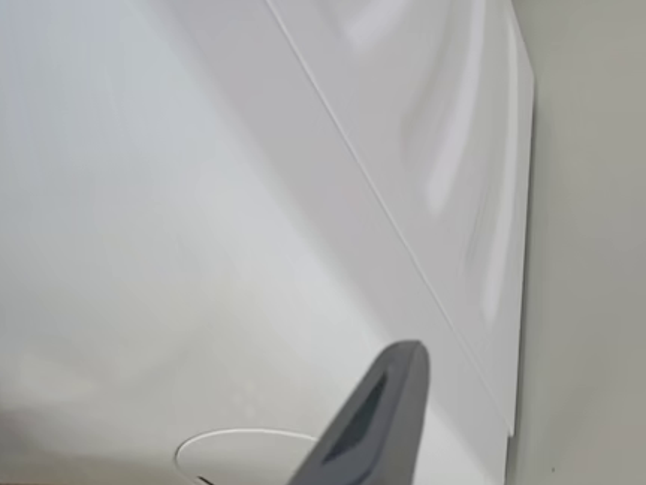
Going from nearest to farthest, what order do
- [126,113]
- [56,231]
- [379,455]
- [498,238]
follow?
1. [379,455]
2. [126,113]
3. [56,231]
4. [498,238]

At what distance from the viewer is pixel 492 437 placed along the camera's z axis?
0.398 meters

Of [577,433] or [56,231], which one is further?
[577,433]

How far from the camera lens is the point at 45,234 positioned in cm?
29.6

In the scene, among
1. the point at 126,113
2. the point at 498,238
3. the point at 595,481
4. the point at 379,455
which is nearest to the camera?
the point at 379,455

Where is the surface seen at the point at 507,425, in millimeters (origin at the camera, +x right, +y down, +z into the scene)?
(108, 110, 426)

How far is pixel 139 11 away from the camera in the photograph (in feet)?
0.711

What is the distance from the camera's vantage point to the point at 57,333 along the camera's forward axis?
345 millimetres

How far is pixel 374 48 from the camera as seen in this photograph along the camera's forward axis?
332mm

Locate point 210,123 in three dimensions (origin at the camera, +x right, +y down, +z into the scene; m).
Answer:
(-0.032, -0.036, 0.241)

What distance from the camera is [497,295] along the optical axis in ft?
1.477

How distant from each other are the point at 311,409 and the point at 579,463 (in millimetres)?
171

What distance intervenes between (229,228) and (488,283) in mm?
210

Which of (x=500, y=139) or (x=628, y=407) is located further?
(x=500, y=139)

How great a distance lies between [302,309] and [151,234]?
60 mm

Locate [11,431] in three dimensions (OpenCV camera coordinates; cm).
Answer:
(-15.2, 9.6, 42.9)

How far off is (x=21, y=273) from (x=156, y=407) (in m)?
0.101

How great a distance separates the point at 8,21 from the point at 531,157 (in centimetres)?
46.3

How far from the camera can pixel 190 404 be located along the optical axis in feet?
1.233

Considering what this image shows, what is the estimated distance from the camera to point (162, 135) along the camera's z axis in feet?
0.812

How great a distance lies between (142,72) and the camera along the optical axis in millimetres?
231

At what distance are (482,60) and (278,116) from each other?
276mm

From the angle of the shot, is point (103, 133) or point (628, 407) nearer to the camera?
point (103, 133)
